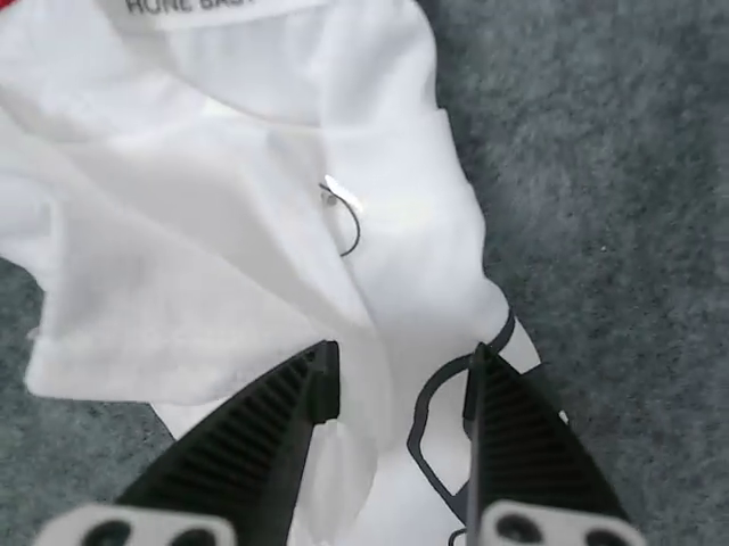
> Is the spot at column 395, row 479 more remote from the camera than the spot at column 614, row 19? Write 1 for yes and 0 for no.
1
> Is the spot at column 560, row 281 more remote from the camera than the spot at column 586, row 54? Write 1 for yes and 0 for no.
1
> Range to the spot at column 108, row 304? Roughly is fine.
By my estimate, the spot at column 108, row 304 is 13 centimetres from the camera.
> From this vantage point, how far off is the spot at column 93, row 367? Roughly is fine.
The camera is separated from the spot at column 93, row 367 by 14 centimetres.
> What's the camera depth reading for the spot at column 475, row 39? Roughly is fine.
By my estimate, the spot at column 475, row 39 is 12 centimetres from the camera.
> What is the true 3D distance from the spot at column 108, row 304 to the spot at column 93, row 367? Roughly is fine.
Taking depth into account, the spot at column 108, row 304 and the spot at column 93, row 367 are 2 centimetres apart.
